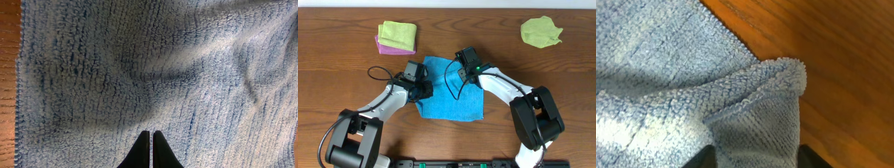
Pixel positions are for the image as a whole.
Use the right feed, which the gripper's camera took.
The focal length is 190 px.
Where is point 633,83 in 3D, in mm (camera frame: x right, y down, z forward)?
(-60, 0, 105)

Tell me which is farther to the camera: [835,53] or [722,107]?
[835,53]

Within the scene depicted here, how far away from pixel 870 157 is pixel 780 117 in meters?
0.089

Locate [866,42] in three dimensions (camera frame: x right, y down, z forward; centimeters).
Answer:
(8.9, -3.1, 13.5)

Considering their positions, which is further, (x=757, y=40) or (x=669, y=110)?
(x=757, y=40)

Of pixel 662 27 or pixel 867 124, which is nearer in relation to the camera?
pixel 662 27

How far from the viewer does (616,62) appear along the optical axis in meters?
0.104

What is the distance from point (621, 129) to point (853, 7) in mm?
163

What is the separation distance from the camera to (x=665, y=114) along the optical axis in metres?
0.094

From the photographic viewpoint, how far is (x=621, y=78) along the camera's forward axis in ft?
0.340

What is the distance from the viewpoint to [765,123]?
0.334ft

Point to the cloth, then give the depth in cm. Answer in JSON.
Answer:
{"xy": [761, 90], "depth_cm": 10.1}

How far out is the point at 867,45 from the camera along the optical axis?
135 mm

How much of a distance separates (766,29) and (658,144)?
0.302 feet

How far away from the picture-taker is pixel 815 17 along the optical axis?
0.128 m

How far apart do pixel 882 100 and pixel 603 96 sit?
177mm

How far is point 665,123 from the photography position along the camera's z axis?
0.312 feet

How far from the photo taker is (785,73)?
0.104 metres
